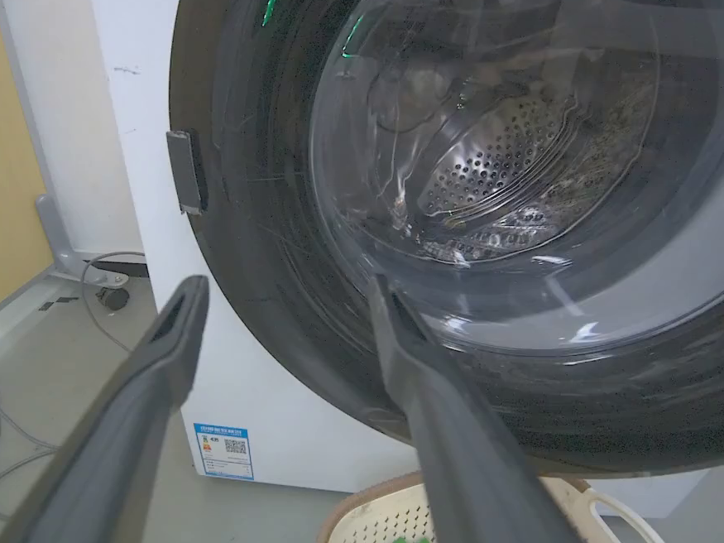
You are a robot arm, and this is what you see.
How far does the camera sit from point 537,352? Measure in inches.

Approximately 15.8 inches.

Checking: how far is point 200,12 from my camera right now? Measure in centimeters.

The camera is 23.0 centimeters from point 200,12.

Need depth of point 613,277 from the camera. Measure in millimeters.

Estimated at 388 millimeters.

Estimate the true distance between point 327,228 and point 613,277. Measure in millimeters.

About 256 millimeters, straight-line.

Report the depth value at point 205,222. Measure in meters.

Roughly 0.300 meters.

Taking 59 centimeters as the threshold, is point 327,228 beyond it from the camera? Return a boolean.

False

